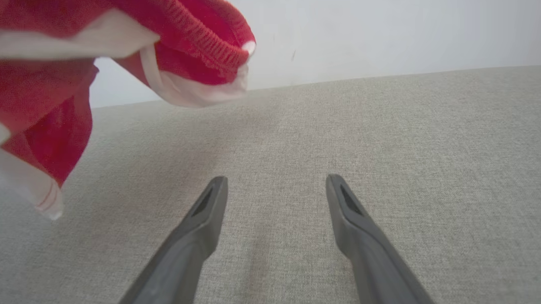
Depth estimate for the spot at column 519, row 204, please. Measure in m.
0.128 meters
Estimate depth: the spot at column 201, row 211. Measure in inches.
3.5 inches
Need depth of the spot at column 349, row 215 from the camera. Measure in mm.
84 millimeters
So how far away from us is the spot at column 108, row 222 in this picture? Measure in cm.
17.2 centimeters
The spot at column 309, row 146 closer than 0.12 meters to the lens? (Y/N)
N
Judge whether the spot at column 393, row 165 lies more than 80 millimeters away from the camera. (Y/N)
Y
